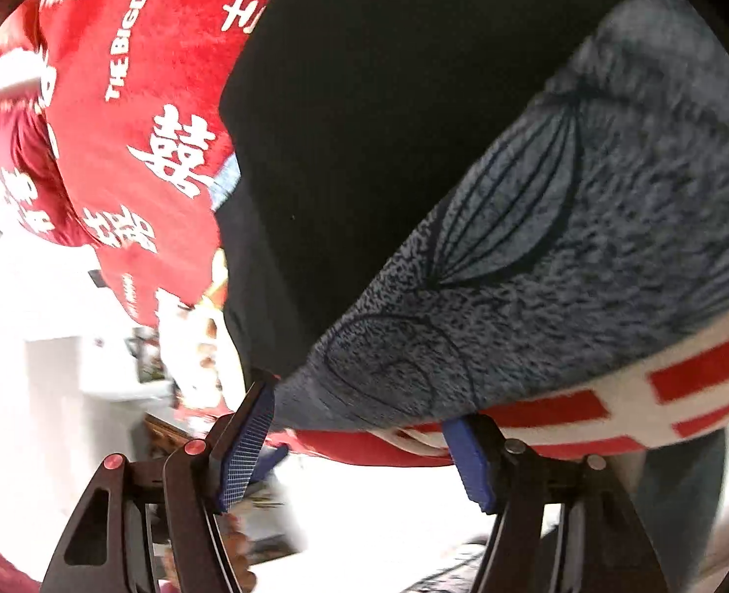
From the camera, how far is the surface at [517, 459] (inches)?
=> ~2.6 inches
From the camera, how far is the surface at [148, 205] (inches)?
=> ~24.5 inches
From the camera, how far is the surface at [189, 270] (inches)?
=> ~35.2 inches
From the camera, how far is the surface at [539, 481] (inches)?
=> ~2.2 inches
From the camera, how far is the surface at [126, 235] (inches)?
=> ~28.3 inches
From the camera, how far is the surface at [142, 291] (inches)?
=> ~40.8 inches
